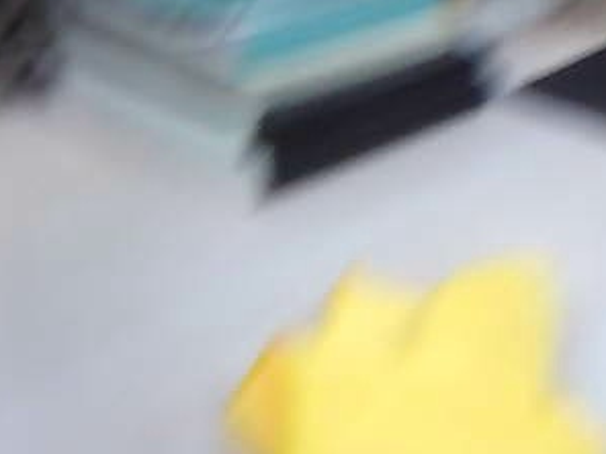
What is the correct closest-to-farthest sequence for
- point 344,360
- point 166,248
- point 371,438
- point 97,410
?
point 371,438 → point 97,410 → point 344,360 → point 166,248

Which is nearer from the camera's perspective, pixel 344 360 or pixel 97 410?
pixel 97 410

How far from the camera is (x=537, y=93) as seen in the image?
33.25 inches

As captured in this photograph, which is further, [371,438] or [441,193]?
[441,193]

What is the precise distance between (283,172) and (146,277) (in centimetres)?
13.8

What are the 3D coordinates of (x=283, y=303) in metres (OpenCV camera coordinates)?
(-0.011, 0.043, 0.517)

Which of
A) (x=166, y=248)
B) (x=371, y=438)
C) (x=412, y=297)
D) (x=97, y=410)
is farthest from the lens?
(x=166, y=248)

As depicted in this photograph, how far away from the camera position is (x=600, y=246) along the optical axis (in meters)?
0.602

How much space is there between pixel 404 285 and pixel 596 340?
0.374 feet

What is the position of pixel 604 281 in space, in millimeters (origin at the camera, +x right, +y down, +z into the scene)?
(186, 33, 562)

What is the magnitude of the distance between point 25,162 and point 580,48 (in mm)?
598

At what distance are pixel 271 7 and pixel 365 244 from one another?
0.618 ft

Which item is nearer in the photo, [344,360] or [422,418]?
[422,418]

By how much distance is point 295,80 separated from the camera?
65.6 centimetres

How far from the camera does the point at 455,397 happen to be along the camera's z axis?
392mm

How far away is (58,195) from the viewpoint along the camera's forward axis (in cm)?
60.7

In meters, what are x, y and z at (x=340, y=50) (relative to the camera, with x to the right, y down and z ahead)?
(0.028, -0.129, 0.691)

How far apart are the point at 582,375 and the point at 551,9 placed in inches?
26.54

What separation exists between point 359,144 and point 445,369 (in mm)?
279

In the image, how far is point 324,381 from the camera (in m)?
0.396

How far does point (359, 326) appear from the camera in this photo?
1.581ft

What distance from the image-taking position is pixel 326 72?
2.221 feet

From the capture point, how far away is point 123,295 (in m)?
0.512
